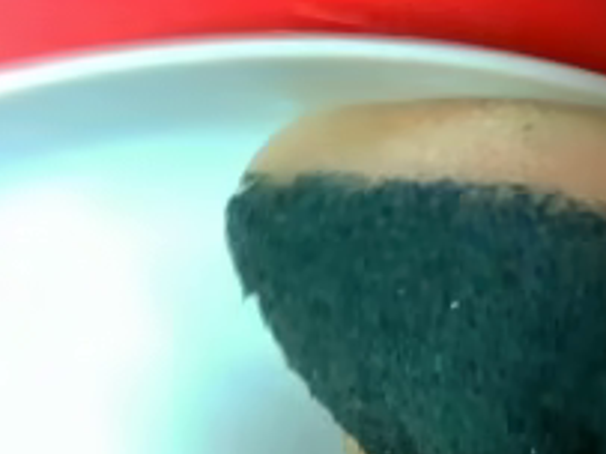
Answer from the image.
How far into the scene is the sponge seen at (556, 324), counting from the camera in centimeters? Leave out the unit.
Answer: 8.7
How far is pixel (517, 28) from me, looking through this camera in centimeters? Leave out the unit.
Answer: 9.5
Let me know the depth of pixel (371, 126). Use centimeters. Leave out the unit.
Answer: 9.3
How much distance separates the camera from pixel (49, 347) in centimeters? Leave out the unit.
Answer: 10.7
